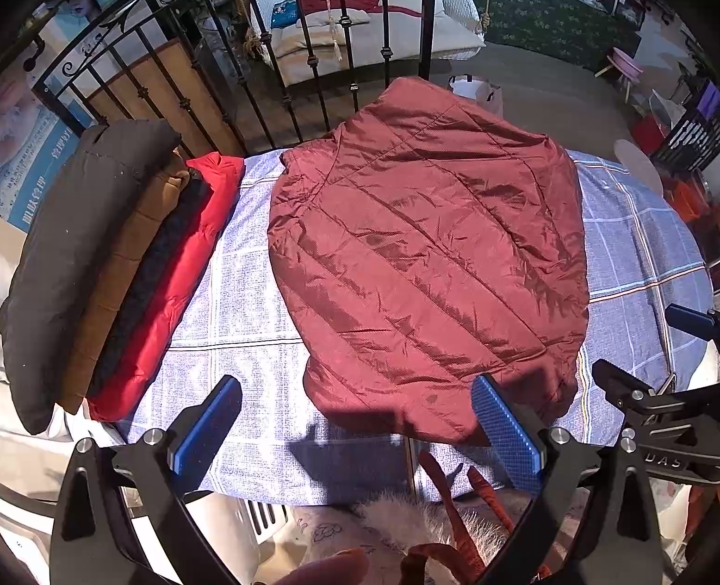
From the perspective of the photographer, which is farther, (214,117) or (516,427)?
(214,117)

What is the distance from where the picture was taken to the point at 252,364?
1.390ft

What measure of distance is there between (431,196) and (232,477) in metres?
0.515

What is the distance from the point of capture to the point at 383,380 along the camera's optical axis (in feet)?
1.178

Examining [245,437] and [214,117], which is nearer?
[245,437]

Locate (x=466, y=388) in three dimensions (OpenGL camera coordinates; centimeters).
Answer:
(14.3, -12.8, -34.9)

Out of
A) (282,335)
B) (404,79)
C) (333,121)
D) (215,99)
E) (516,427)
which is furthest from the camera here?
(333,121)

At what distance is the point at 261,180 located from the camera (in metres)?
0.534

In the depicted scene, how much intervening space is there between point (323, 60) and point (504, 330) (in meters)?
1.400

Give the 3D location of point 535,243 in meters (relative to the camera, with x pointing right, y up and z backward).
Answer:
(0.249, 0.070, -0.345)

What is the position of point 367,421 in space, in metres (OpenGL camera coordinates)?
(0.010, -0.172, -0.351)

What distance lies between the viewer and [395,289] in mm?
365

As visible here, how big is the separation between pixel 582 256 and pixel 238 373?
0.614 meters

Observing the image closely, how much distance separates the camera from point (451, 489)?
0.334 m

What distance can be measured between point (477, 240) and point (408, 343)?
0.161 m

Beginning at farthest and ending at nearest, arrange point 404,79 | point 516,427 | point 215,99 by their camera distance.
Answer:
point 215,99
point 404,79
point 516,427

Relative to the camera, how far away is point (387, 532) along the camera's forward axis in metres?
0.277

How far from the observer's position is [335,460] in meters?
0.365

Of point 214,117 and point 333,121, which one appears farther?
point 333,121

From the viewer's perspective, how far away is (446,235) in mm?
348

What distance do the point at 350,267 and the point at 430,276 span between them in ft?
0.340

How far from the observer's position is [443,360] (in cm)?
35.1

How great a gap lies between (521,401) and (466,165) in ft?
1.073
